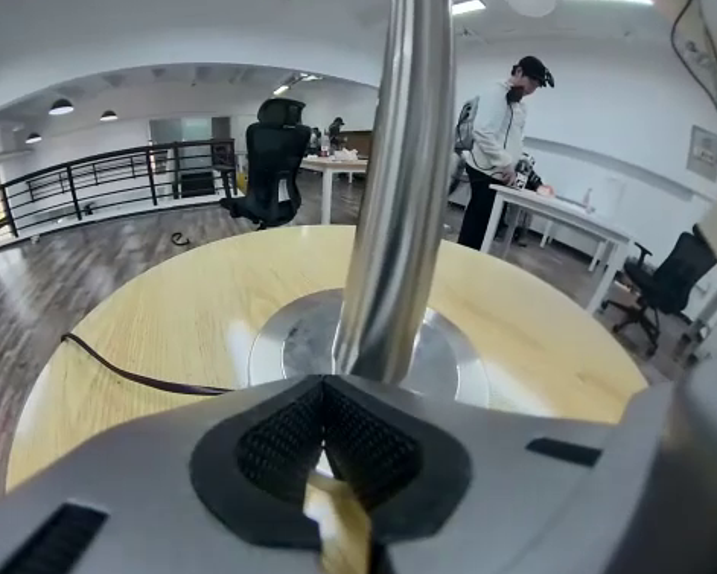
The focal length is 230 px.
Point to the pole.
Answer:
[401,160]

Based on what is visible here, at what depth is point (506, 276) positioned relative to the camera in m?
0.340

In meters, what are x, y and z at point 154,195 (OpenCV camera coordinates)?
(-2.980, -1.302, 2.426)

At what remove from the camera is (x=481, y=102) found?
1248mm

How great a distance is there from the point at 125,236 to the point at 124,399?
9.783 ft

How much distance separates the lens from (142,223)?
210.3 centimetres

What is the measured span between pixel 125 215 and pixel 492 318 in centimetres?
418.0

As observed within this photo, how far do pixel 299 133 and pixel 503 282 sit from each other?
1.491 meters

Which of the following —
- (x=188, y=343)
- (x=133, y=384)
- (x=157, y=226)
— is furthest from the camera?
(x=157, y=226)

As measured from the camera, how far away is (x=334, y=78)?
3.056 meters

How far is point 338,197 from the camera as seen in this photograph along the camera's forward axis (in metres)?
4.049

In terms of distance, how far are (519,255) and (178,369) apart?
3.370m

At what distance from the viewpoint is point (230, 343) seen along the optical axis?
0.178 meters

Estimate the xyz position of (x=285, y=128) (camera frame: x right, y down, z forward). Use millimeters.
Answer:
(-425, -971, 1166)

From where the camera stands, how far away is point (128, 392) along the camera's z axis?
11.3 centimetres

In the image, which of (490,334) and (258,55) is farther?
(258,55)

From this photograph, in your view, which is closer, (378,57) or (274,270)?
(274,270)

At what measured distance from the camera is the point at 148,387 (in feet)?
0.396
